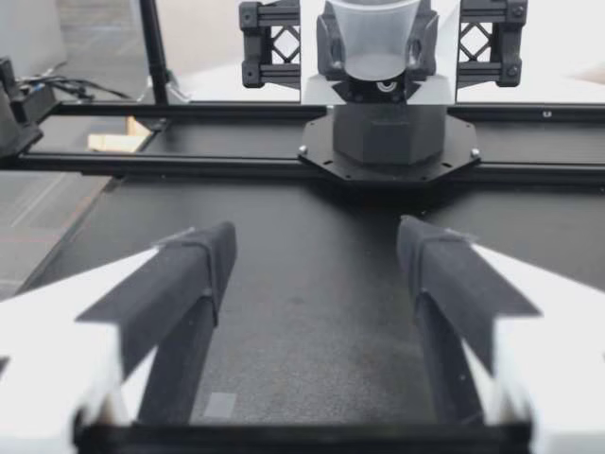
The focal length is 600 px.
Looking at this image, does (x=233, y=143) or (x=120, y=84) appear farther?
(x=120, y=84)

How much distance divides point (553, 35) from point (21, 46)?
136.14 inches

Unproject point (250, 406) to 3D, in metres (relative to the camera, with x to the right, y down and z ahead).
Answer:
(-0.034, 0.118, 0.418)

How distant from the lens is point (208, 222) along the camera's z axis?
2.065 feet

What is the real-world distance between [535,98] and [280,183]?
1.387 ft

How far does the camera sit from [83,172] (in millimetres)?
750

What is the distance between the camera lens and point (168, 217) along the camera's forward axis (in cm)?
64.4

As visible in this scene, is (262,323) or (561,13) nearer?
(262,323)

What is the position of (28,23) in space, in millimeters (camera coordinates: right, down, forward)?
(-1646, -1295, 3655)

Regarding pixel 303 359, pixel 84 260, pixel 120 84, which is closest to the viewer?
pixel 303 359

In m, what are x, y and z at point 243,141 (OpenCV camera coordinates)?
(-0.074, -0.125, 0.794)

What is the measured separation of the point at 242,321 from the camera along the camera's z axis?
0.493m

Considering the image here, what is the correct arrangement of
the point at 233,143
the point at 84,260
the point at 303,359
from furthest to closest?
1. the point at 233,143
2. the point at 84,260
3. the point at 303,359

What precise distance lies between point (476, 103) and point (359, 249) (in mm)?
367

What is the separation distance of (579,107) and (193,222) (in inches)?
20.90

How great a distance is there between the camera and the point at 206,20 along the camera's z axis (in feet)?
2.850

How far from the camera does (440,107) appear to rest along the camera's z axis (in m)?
0.645

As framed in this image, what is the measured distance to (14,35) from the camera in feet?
11.436

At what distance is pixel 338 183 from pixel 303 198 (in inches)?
1.92

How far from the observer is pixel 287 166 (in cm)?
69.7

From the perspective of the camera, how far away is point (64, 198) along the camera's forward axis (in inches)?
92.11

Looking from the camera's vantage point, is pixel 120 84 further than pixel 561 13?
Yes

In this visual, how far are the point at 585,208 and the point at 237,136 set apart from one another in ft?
1.424
